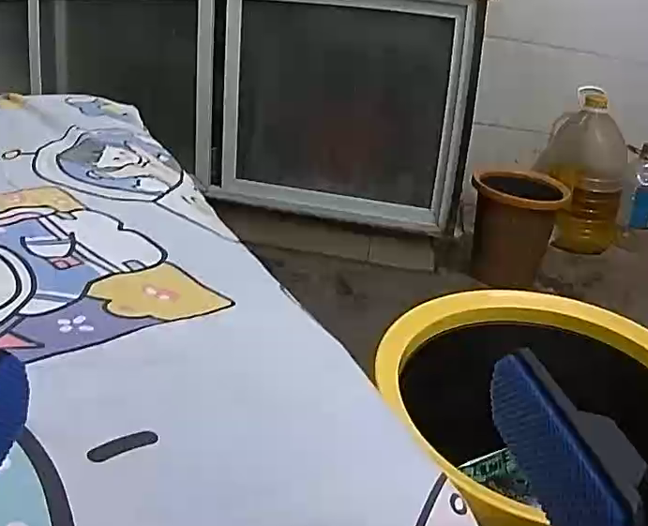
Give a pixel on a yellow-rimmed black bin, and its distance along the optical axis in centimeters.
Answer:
[553,322], 48.0 centimeters

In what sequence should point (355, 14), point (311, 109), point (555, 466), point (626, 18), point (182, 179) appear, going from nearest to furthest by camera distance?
point (555, 466), point (182, 179), point (355, 14), point (311, 109), point (626, 18)

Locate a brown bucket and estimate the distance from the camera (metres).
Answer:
(516,228), 1.408 metres

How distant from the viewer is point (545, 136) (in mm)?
1838

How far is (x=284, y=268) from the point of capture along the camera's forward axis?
150.4 centimetres

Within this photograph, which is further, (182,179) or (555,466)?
(182,179)

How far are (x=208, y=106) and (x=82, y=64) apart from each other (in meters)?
0.419

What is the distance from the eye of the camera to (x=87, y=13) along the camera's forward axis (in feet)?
4.620

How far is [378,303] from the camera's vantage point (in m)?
1.394

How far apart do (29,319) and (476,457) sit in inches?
16.20

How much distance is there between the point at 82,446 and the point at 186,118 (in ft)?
4.517

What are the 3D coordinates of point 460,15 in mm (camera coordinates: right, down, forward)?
(328, -560, 1221)

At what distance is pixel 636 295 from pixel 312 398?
1520 millimetres

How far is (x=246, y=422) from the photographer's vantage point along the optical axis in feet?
0.841

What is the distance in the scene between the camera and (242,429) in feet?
0.824

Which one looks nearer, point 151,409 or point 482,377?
point 151,409

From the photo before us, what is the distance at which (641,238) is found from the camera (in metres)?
1.858

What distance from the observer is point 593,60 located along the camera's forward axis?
168.7cm

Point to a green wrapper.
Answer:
(492,469)

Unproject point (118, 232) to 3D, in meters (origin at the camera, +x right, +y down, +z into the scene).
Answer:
(-0.158, -0.022, 0.425)
